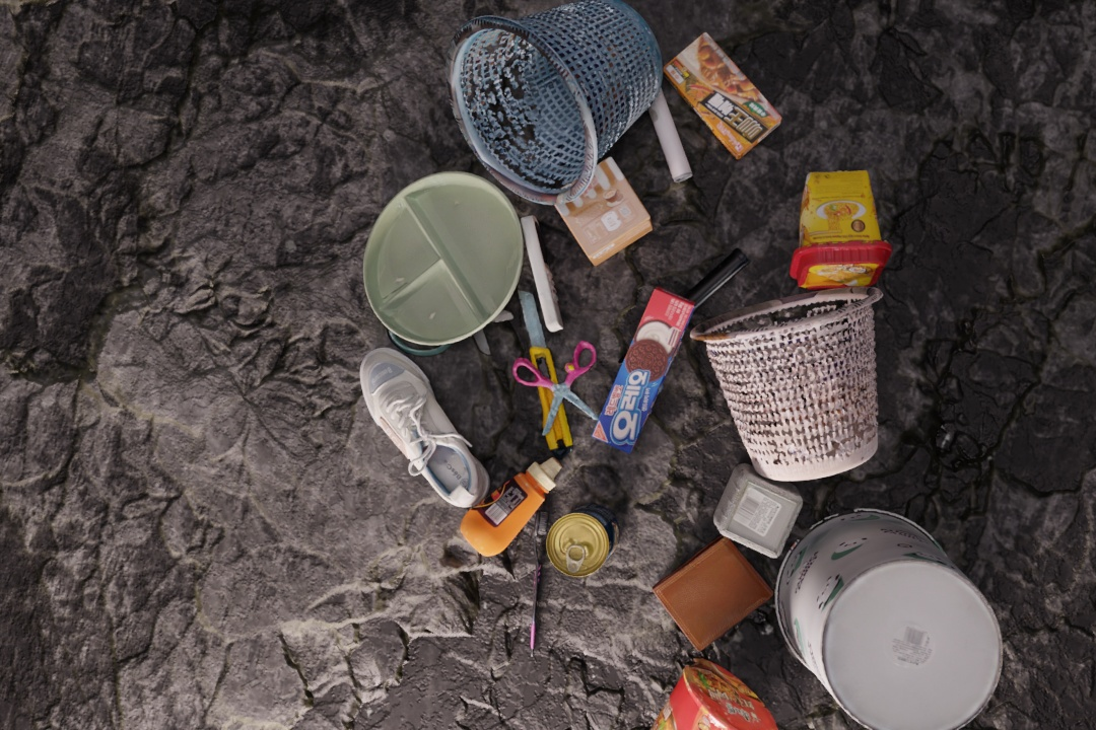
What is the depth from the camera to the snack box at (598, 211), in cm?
118.4
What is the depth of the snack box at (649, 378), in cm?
116.8
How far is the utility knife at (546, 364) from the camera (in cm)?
121.2
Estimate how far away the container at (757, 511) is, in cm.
113.6
